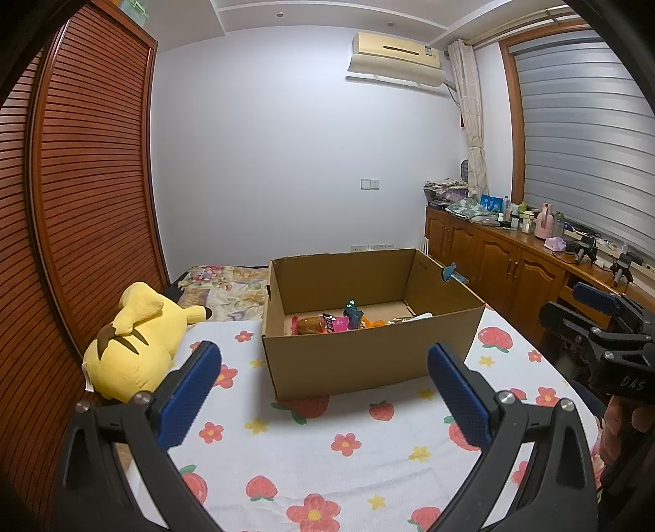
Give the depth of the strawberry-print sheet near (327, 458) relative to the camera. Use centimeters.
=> 24.1 cm
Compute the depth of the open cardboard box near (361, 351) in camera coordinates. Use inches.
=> 11.7 in
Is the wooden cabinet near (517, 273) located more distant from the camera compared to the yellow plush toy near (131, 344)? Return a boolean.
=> True
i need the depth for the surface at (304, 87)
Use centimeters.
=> 171.8 cm
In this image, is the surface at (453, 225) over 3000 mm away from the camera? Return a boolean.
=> False
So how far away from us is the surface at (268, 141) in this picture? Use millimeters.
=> 1870 mm
